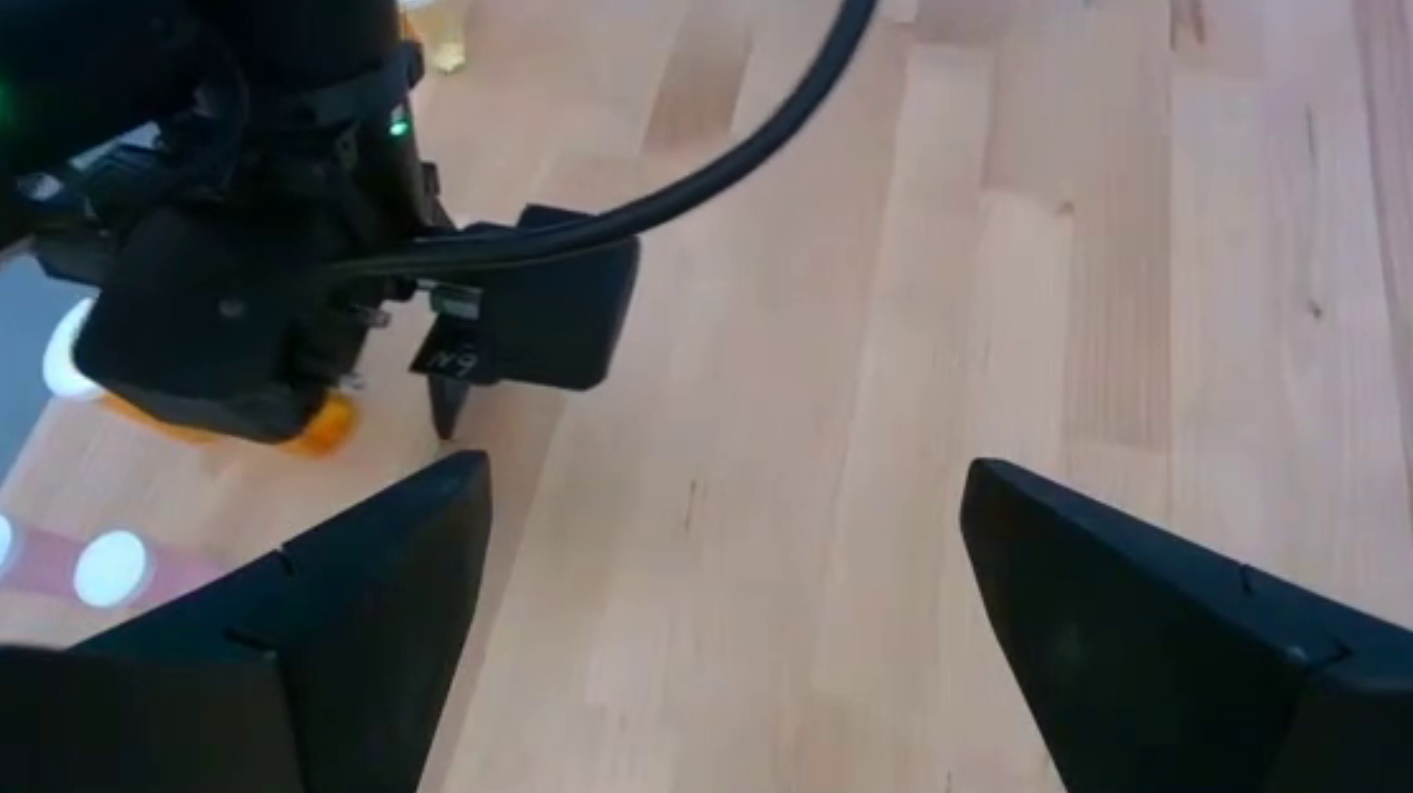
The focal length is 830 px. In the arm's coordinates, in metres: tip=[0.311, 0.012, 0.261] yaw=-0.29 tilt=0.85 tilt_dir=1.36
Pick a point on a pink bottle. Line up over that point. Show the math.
Pink bottle: pixel (1, 552)
Spot straight below the gripper: (740, 703)
Gap right in the image ≈ -0.269 m
Gap up in the image ≈ 0.043 m
Image right, in the arm's axes = (cos(yaw), sin(yaw)) = (cos(-0.29), sin(-0.29)) = (0.958, -0.286)
Image up, in the arm's axes = (-sin(yaw), cos(yaw)) = (0.286, 0.958)
Move = gap right × image right + gap up × image up = -0.269 × (0.958, -0.286) + 0.043 × (0.286, 0.958) = (-0.245, 0.118) m
New position = tip + move = (0.311, 0.012) + (-0.245, 0.118) = (0.066, 0.130) m
Distance to move = √((-0.245)² + 0.118²) = 0.272 m
Lined up before the move (within 0.02 m)? 0.272 ≥ 0.02, so no
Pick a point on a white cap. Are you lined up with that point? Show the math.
White cap: pixel (115, 562)
Spot straight below the gripper: (740, 703)
Gap right in the image ≈ -0.221 m
Gap up in the image ≈ 0.038 m
Image right, in the arm's axes = (cos(yaw), sin(yaw)) = (cos(-0.29), sin(-0.29)) = (0.958, -0.286)
Image up, in the arm's axes = (-sin(yaw), cos(yaw)) = (0.286, 0.958)
Move = gap right × image right + gap up × image up = -0.221 × (0.958, -0.286) + 0.038 × (0.286, 0.958) = (-0.201, 0.100) m
New position = tip + move = (0.311, 0.012) + (-0.201, 0.100) = (0.110, 0.112) m
Distance to move = √((-0.201)² + 0.100²) = 0.225 m
Lined up (within 0.02 m)? 0.225 ≥ 0.02, so no
